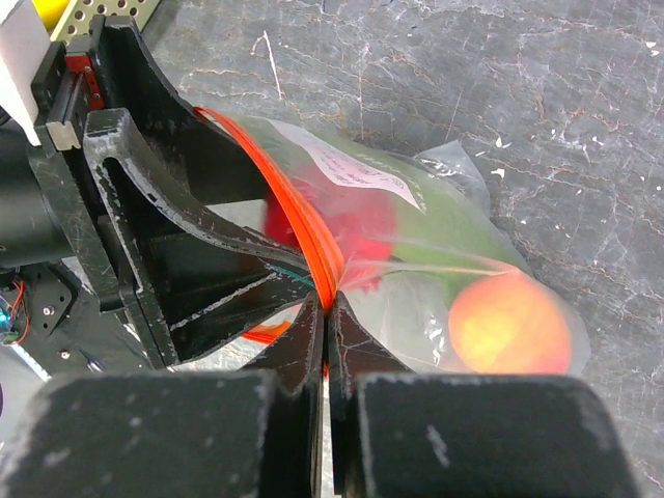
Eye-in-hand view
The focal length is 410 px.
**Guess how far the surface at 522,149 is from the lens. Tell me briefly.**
Estimated at 13.2 in.

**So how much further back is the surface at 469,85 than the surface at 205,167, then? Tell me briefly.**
Something like 4.6 in.

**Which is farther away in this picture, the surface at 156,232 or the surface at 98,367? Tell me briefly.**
I'd go with the surface at 98,367.

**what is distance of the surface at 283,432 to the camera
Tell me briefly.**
1.7 in or so.

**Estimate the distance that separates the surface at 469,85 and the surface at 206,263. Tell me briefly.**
The distance is about 11.4 in.

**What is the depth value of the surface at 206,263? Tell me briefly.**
Estimated at 6.1 in.

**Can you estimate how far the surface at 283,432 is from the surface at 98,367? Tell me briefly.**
The distance is about 19.2 in.

